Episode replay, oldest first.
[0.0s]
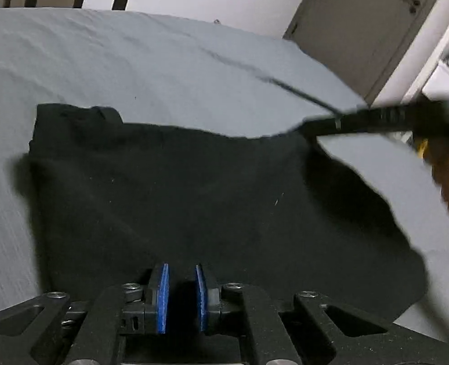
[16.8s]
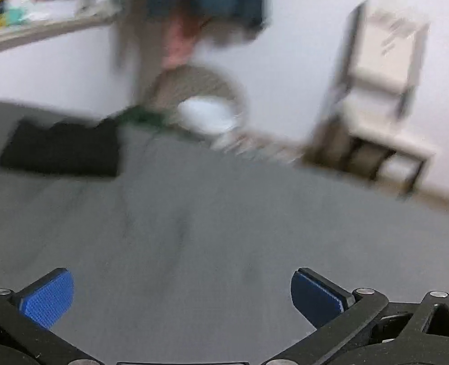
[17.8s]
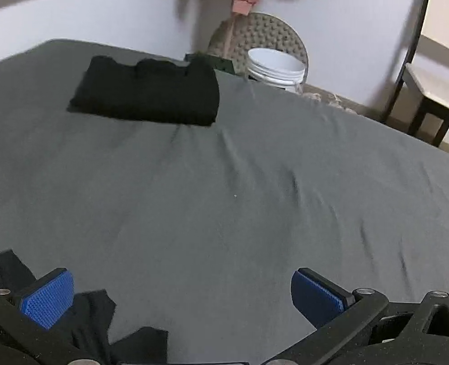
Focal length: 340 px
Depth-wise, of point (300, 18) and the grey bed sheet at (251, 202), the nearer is the grey bed sheet at (251, 202).
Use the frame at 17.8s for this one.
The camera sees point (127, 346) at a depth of 23.2 cm.
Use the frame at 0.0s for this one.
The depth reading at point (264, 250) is 18.9 cm.
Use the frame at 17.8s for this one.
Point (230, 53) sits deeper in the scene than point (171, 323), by 126.4 cm.
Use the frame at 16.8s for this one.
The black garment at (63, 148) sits 49.4 cm from the camera.
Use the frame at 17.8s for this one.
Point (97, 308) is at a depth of 24.8 cm.
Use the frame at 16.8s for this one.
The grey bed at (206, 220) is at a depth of 47.4 cm.
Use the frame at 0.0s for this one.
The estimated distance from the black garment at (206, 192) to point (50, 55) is 21.8 cm.
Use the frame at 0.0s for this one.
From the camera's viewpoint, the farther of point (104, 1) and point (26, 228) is point (104, 1).
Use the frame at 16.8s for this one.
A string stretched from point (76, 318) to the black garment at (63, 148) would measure 29.9 cm.
